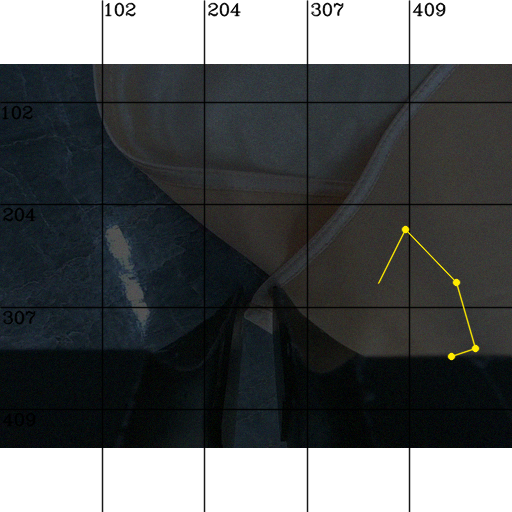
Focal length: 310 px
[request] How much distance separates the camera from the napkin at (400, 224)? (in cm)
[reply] 15.6 cm
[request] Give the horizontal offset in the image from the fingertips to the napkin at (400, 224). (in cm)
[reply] 7.2 cm right
